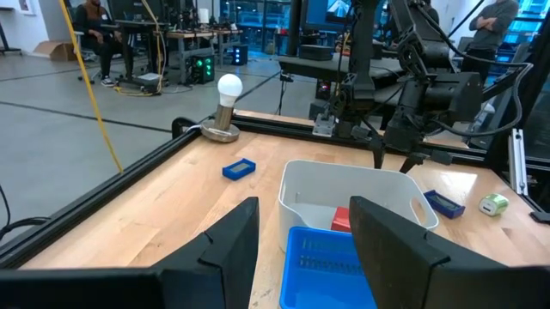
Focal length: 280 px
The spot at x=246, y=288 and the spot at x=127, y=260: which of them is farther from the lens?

the spot at x=127, y=260

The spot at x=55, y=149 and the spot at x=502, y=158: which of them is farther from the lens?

the spot at x=55, y=149

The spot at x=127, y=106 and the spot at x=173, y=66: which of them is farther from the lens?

the spot at x=173, y=66

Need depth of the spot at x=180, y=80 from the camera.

465 centimetres

